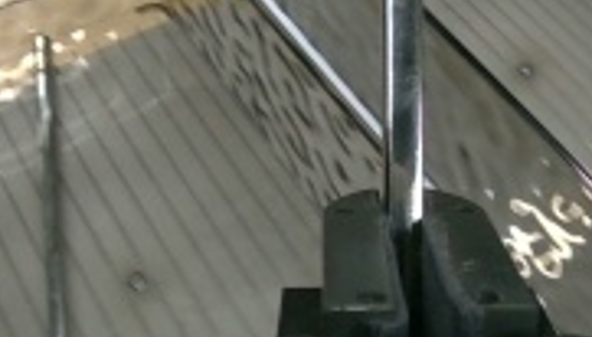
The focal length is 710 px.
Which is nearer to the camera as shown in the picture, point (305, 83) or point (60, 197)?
point (305, 83)

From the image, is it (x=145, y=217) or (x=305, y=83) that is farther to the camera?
(x=145, y=217)

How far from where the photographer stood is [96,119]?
1.004ft

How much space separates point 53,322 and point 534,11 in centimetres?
25.9

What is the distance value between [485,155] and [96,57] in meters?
0.18

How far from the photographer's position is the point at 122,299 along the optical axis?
10.28 inches

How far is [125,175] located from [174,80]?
0.05 metres

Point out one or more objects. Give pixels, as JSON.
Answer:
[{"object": "thin metal rod", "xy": [400, 4]}]

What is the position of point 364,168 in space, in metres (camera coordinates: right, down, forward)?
(0.022, 0.000, 0.225)

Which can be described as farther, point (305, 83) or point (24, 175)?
point (24, 175)

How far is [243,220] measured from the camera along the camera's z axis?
0.28 meters

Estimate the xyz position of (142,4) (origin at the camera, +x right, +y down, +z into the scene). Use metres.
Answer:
(-0.071, -0.076, 0.340)

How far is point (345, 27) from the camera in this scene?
0.30 meters

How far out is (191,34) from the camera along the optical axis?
0.33m

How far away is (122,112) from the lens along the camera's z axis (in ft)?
1.01

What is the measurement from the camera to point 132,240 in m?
0.27

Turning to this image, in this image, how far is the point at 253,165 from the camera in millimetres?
294
